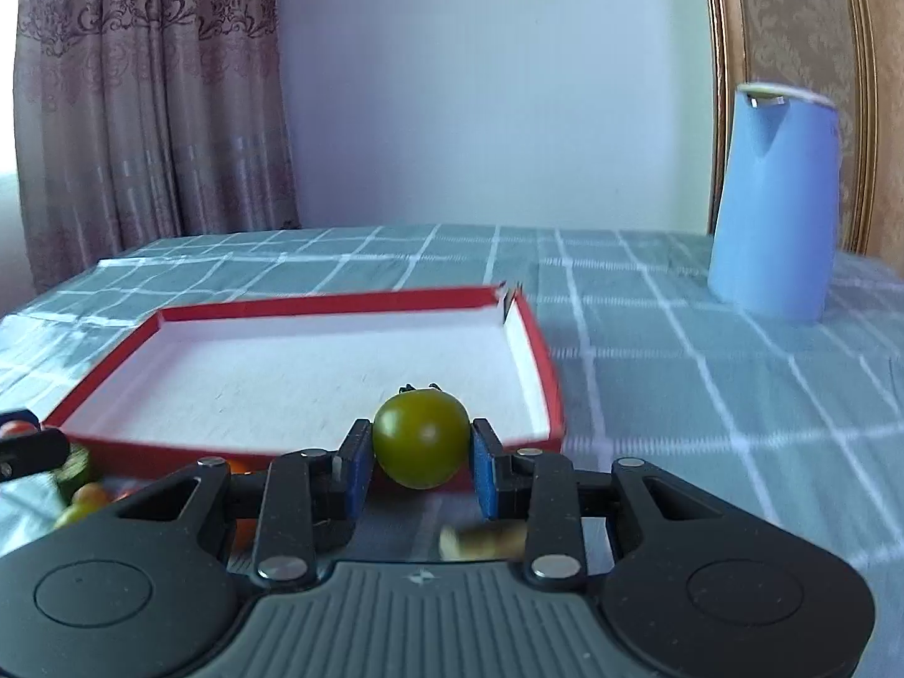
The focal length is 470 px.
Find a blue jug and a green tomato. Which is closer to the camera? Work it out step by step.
Blue jug: at (774, 203), depth ~ 34.6 cm
Green tomato: at (421, 436), depth ~ 13.0 cm
Compare the depths: 13.0 < 34.6
Answer: green tomato
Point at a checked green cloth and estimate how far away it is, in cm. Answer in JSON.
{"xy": [674, 340], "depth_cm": 35.1}
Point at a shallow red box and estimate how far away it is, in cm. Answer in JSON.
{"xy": [541, 353], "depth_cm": 28.7}
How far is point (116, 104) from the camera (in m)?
0.83
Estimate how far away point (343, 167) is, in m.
1.36
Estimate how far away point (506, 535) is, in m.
0.17
